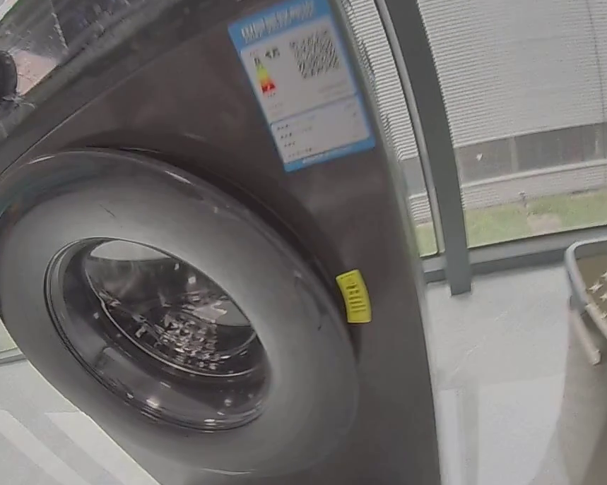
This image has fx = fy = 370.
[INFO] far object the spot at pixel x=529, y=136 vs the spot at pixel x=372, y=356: the spot at pixel x=529, y=136
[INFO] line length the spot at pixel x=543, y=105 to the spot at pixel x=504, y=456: 31.4 in
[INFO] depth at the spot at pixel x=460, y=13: 30.2 in
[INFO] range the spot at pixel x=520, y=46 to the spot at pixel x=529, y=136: 8.6 in
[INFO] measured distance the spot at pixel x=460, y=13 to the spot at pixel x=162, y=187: 32.8 in
